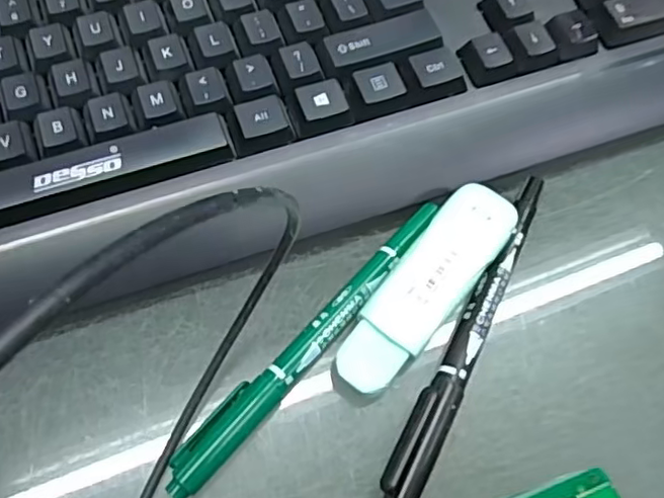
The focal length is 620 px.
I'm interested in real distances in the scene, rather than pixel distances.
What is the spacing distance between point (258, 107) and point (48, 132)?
0.079 meters

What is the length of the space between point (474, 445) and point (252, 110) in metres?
0.140

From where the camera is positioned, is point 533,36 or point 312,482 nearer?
point 312,482

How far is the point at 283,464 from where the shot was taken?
210mm

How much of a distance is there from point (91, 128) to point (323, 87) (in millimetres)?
89

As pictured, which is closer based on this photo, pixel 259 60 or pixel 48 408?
pixel 48 408

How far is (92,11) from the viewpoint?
9.16 inches

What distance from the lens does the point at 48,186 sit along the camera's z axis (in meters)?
0.206

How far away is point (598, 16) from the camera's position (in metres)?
0.271

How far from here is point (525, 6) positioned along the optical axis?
0.869 ft

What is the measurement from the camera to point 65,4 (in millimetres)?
231

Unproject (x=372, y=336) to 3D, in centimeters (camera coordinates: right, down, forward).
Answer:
(1.3, 2.9, 21.7)

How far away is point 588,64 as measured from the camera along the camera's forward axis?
10.66 inches

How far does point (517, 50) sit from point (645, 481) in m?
0.160

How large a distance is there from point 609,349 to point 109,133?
0.197 meters

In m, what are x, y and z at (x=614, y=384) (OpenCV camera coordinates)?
(0.096, 0.046, 0.235)

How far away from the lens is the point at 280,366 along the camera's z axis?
21.1 centimetres

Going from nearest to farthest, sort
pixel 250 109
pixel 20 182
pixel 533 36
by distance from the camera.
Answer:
pixel 20 182 → pixel 250 109 → pixel 533 36

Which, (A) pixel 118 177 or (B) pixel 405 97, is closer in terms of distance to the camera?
(A) pixel 118 177

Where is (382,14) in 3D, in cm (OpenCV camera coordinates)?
(1.9, -9.5, 25.2)

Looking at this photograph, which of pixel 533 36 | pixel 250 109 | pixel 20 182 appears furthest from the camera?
pixel 533 36

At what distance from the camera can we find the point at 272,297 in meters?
0.232

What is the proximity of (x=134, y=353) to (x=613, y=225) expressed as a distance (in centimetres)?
19.3
